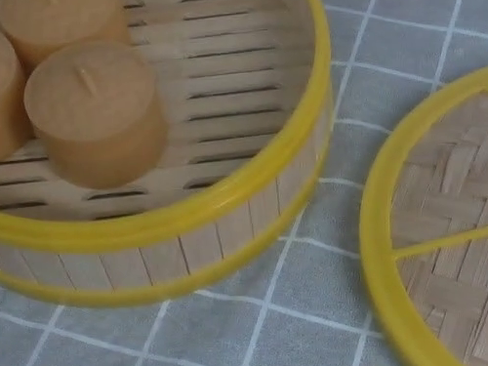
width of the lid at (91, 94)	62 mm
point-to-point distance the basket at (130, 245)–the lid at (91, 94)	78 mm
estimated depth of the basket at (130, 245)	391 mm
